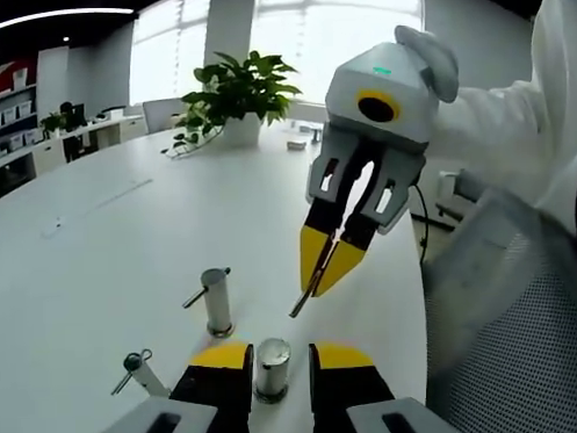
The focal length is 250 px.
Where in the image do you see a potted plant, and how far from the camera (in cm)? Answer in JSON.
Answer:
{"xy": [237, 87], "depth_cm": 73.1}

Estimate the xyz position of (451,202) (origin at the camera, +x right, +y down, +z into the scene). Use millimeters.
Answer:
(1266, -135, 1618)

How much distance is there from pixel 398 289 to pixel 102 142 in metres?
3.817

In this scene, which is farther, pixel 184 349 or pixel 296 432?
pixel 184 349

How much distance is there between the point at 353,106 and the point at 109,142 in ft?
11.835

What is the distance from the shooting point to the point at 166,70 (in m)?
2.800

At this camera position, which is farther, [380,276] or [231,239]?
[231,239]

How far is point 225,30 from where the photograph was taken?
2.219m

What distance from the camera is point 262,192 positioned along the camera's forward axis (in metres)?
0.489

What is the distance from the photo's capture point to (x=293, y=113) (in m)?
2.428

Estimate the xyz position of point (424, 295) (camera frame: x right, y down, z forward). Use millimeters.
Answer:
(189, 104, 290)

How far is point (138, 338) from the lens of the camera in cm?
17.3

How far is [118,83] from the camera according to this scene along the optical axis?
3161 mm

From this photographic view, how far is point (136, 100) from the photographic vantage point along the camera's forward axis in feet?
10.496

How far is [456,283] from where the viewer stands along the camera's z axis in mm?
244

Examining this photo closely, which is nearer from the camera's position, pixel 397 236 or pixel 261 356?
pixel 261 356

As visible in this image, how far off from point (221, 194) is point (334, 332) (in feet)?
1.125

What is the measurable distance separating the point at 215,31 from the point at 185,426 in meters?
3.304
